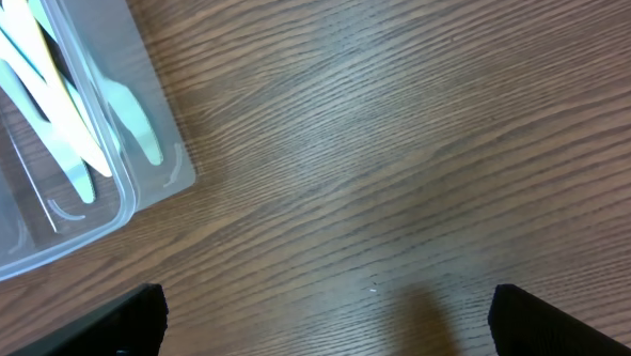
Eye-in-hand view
Q: Quick one: the point at (520, 304) nearer the lens than the point at (253, 180)?
A: Yes
Q: Tell me the distance from the viewpoint to the point at (351, 88). Use meters.
A: Roughly 0.265 m
Q: Distance from camera: which is greater, the point at (196, 13) or the point at (101, 238)?
A: The point at (101, 238)
Q: Say which is more distant from the camera: the point at (49, 136) or the point at (429, 174).
A: The point at (49, 136)
Q: how far apart the point at (49, 136) and the point at (351, 88)
Use meters.
A: Roughly 0.269 m
